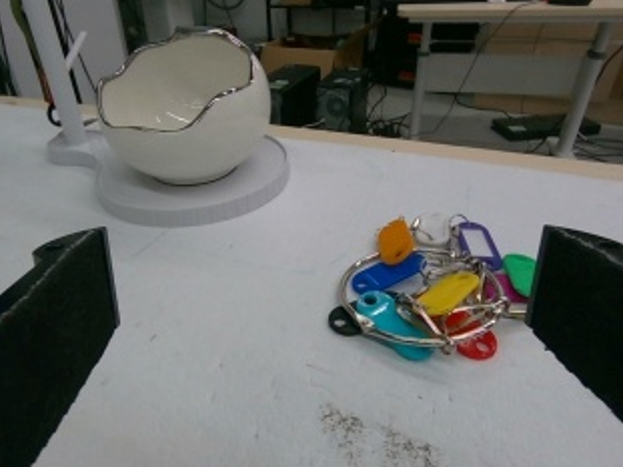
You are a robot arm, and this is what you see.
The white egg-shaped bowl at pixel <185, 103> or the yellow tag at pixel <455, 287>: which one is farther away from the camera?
white egg-shaped bowl
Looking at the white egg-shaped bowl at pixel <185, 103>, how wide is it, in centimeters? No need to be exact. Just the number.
12
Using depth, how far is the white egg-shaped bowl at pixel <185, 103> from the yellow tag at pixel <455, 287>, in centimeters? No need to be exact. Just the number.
27
